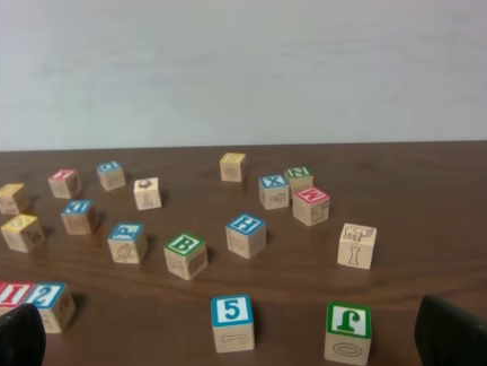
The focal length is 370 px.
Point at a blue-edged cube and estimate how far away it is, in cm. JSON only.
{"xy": [247, 226], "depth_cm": 37.0}
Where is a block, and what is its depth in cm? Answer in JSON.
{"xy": [347, 342], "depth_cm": 25.4}
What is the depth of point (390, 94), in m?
0.551
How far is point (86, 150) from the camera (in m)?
0.666
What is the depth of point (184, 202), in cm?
48.0
